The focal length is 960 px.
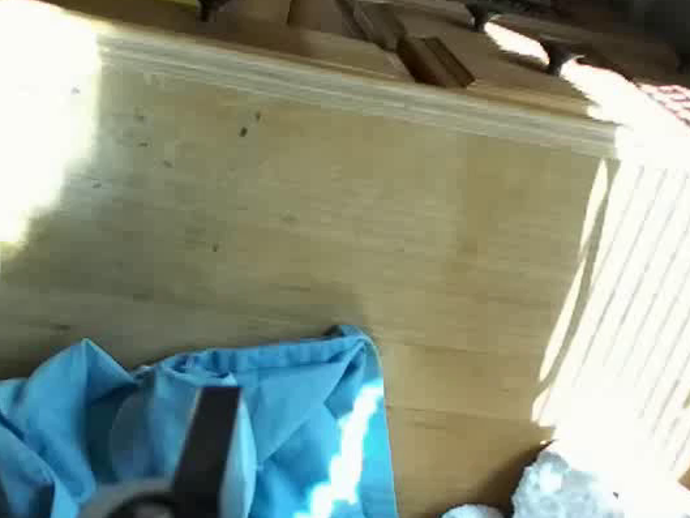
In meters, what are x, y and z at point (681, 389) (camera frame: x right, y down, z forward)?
(0.216, 0.084, 0.618)

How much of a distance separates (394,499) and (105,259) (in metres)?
0.25

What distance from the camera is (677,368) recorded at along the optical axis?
0.61 m

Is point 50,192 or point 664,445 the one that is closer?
point 50,192

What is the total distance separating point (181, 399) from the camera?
1.496ft

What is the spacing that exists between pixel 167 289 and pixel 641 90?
1.149ft

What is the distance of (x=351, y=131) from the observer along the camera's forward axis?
51.0 cm

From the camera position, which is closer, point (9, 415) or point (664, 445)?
point (9, 415)

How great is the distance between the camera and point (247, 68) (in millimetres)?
491

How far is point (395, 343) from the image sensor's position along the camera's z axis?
1.878 ft

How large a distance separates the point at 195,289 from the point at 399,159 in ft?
0.44

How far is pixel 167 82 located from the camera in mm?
484

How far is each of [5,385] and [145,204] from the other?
4.82 inches

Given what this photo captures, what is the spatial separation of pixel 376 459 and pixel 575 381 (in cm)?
13.5

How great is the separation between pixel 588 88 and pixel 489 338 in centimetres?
17.6

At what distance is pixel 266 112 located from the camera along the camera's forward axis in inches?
19.62

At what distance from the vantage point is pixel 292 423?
21.41 inches

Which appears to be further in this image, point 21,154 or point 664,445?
point 664,445

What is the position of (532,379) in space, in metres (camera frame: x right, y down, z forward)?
(0.117, 0.075, 0.597)

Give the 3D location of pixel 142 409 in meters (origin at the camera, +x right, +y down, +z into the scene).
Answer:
(-0.099, 0.074, 0.464)

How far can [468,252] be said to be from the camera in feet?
1.81
